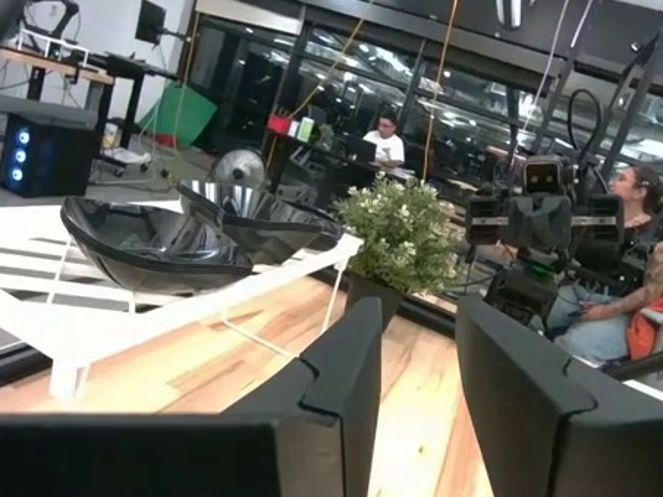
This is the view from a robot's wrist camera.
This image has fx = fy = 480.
Is 50cm more than the distance from the fingertips to the glossy black plate @ [273, 229]?
=> yes
